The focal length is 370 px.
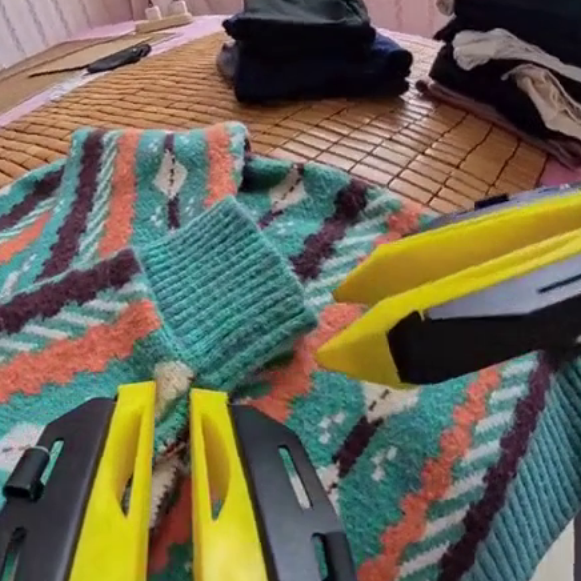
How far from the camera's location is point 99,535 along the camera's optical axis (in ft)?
0.186

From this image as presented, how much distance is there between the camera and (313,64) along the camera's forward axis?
1.577 feet

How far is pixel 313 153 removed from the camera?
394mm

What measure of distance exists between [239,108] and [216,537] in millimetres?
527

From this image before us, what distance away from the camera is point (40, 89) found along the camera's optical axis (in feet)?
2.548

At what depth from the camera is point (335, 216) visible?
0.278m

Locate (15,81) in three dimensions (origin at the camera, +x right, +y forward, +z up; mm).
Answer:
(-832, 961, 773)

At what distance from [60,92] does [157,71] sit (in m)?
0.239

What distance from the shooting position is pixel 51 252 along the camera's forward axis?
265 mm

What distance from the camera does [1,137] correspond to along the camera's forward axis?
557mm

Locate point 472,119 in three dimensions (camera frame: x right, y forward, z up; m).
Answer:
(0.262, 0.495, 0.245)

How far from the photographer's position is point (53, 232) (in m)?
0.283

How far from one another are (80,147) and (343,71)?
1.145 feet

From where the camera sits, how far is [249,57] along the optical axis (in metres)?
0.485

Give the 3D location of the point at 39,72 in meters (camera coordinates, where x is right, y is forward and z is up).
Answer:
(-0.718, 0.944, 0.758)
